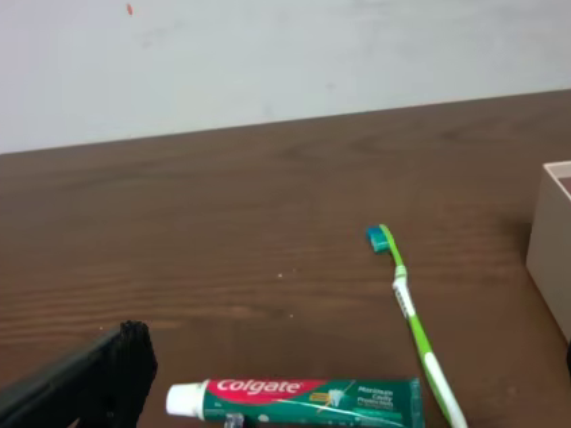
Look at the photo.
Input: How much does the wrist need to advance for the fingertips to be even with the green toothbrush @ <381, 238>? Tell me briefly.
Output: Along the tool axis, the green toothbrush @ <381, 238> sits beyond the tool tip by 9.7 inches.
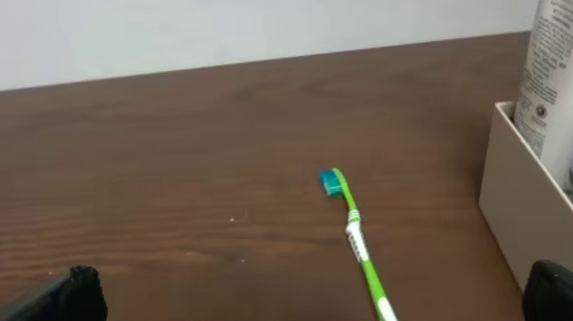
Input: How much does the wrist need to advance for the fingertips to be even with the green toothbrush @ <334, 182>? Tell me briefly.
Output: Along the tool axis, the green toothbrush @ <334, 182> sits beyond the tool tip by 9.7 inches.
